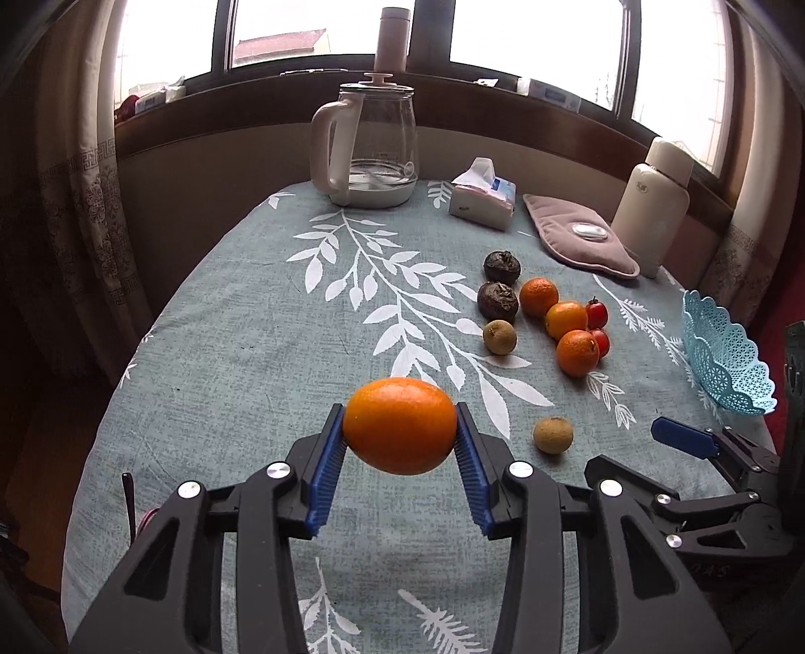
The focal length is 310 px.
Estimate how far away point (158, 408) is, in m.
0.16
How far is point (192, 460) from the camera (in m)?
0.14
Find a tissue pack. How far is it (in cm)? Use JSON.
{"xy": [482, 198], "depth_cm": 40.6}
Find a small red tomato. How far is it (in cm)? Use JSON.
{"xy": [596, 312], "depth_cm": 27.6}
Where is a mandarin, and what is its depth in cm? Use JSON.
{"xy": [398, 421], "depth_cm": 9.8}
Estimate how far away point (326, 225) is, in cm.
36.3
